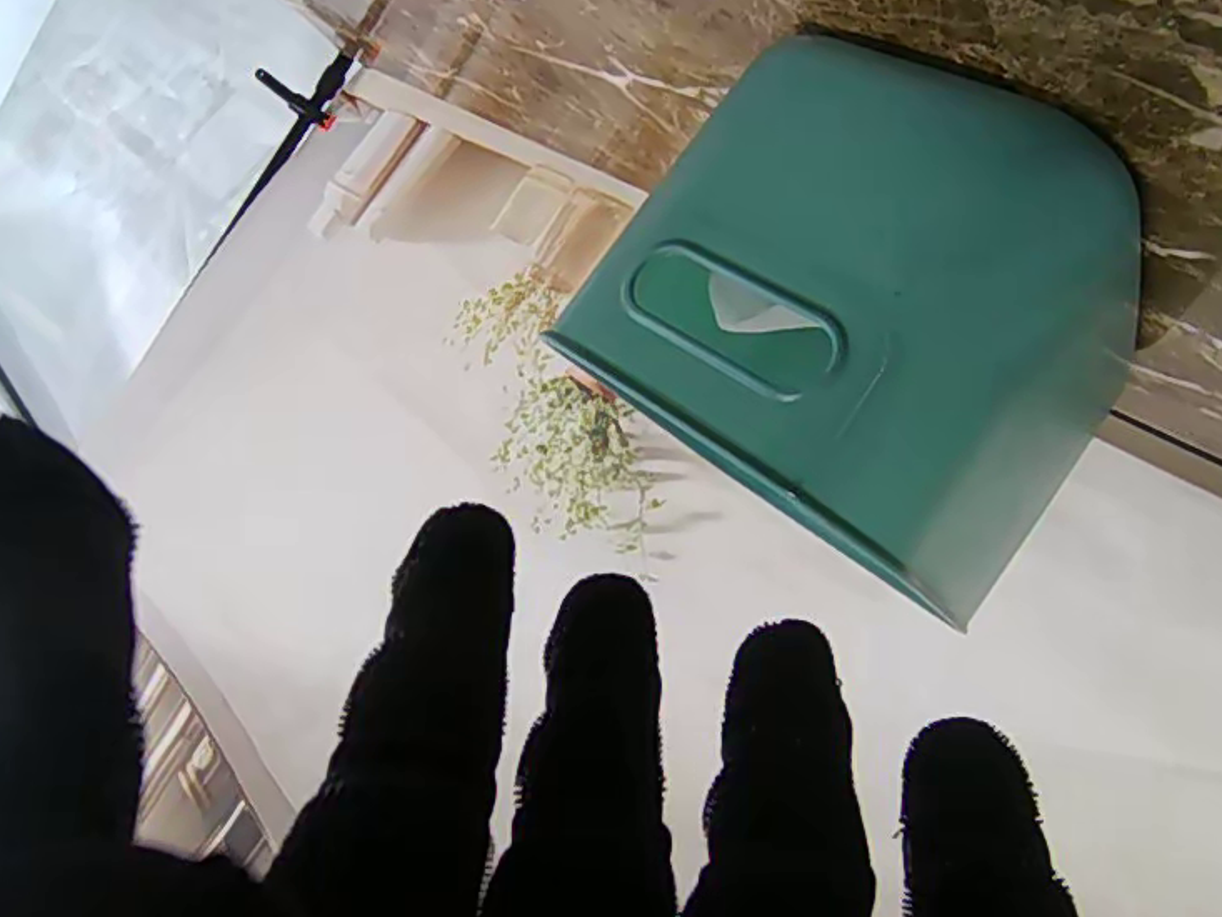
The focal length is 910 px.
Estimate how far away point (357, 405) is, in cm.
95.4
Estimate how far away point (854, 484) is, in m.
0.273
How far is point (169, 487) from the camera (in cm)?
110.6
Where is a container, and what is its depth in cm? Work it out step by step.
Pixel: (862, 314)
Edges: (749, 489), (1020, 97)
Apparent size = sqrt((1020 - 749)^2 + (489 - 97)^2) = 477 px
True size: about 14.6 cm
Depth = focal length * true size / apparent size = 910 * 14.6 / 477 = 27.9 cm
